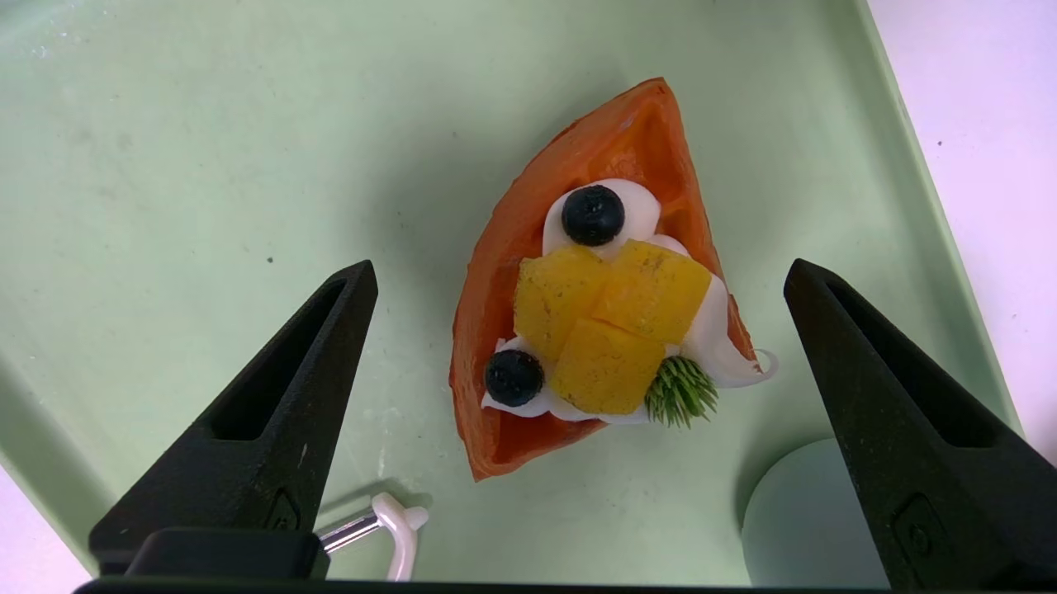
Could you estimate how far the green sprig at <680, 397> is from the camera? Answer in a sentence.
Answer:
The camera is separated from the green sprig at <680, 397> by 11 cm.
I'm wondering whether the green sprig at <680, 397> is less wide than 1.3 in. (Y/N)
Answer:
Y.
